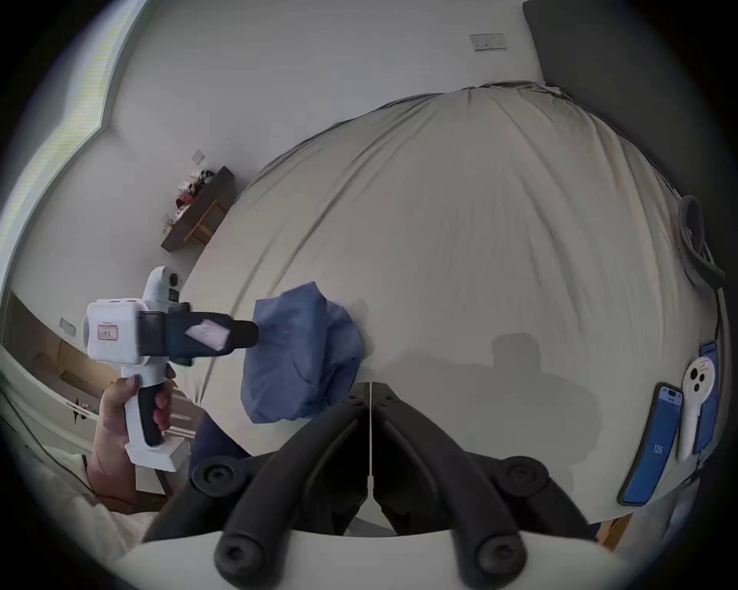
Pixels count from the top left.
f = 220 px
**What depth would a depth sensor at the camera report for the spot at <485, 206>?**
Maybe 319 mm.

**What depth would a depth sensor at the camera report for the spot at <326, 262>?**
Maybe 420 mm.

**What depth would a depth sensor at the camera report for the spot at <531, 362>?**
Maybe 191 mm.

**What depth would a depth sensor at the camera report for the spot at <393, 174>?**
Maybe 482 mm.

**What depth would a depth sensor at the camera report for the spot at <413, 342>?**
Maybe 268 mm.

